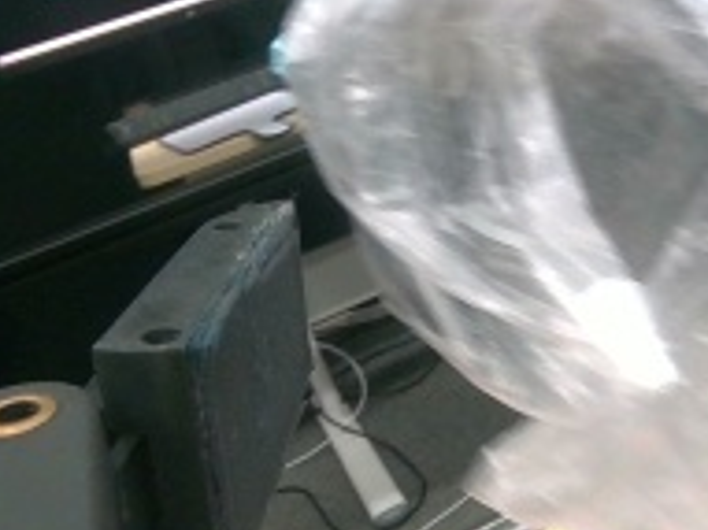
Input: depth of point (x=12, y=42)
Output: 1.35 m, roughly.
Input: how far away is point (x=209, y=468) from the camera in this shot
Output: I'd say 0.08 m.
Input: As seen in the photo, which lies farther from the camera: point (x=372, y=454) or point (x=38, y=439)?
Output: Point (x=372, y=454) is the farther one.
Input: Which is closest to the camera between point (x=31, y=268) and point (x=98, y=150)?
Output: That's point (x=31, y=268).
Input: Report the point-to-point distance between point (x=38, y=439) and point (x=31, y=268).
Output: Around 0.91 m.
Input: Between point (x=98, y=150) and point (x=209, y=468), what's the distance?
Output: My estimate is 1.65 m.
